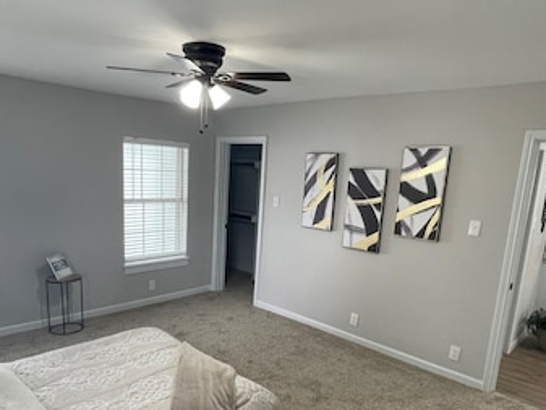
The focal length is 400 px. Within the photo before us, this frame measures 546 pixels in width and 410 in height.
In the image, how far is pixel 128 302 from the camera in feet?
15.2

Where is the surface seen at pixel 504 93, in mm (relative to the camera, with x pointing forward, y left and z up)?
(3203, -1719, 800)

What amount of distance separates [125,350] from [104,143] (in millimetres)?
2585

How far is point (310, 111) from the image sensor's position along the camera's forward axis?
4380 millimetres

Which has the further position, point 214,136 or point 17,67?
point 214,136

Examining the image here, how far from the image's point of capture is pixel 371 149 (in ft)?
12.8

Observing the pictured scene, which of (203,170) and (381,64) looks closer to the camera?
(381,64)

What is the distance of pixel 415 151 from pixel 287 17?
197cm

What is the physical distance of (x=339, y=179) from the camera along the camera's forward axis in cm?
414

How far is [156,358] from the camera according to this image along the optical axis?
234 cm

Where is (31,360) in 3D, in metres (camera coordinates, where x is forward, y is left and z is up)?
(2.22, 1.42, -0.92)

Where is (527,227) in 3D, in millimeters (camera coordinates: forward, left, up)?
(3118, -1917, -198)

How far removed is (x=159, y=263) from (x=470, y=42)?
3.92 meters

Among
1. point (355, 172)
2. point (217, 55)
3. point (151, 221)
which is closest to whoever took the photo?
point (217, 55)

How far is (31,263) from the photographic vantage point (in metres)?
3.85

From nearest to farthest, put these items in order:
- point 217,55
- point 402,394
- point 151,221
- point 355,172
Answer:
point 217,55, point 402,394, point 355,172, point 151,221

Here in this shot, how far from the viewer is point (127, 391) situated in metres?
1.98

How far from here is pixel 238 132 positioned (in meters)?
5.04

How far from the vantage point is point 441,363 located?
11.3ft

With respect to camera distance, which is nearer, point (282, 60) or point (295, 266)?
point (282, 60)

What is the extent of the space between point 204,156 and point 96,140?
55.2 inches

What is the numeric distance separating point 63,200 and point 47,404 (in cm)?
262

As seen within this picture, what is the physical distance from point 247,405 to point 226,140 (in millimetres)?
3680
